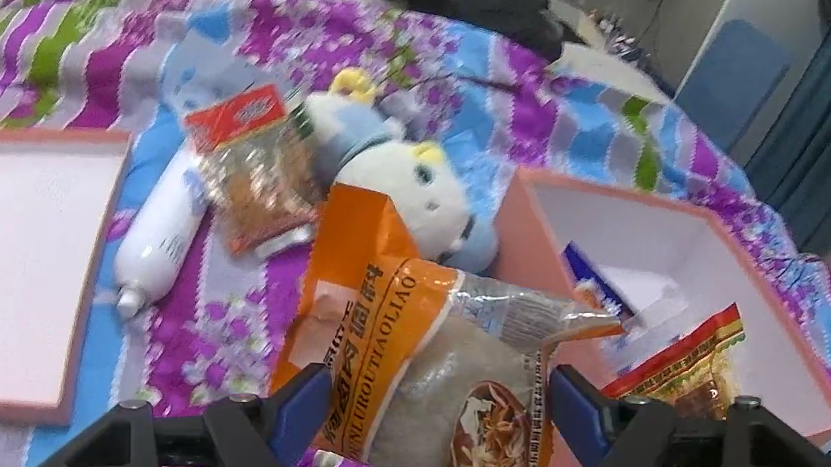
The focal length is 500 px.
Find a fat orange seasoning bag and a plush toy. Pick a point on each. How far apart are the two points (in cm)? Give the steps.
Fat orange seasoning bag: pixel (436, 355), depth: about 13.7 cm
Plush toy: pixel (362, 150), depth: about 47.4 cm
Difference in the image plane: about 15.1 cm
Depth difference = 47.4 - 13.7 = 33.7 cm
Distance = sqrt(difference in the image plane^2 + depth difference^2) = sqrt(15.1^2 + 33.7^2) = 36.9 cm
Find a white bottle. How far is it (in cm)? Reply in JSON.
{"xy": [150, 255], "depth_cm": 36.1}
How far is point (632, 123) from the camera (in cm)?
84.4
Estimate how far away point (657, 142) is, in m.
0.846
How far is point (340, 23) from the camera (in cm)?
64.4
